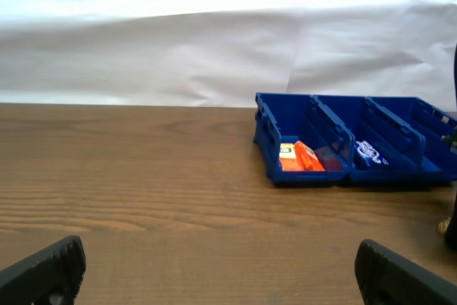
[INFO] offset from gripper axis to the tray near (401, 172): right by 24.3 cm, down by 12.5 cm
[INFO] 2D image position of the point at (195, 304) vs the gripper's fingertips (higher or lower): lower
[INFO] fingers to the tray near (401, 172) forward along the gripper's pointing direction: 28.0 cm
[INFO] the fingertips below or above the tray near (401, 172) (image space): below
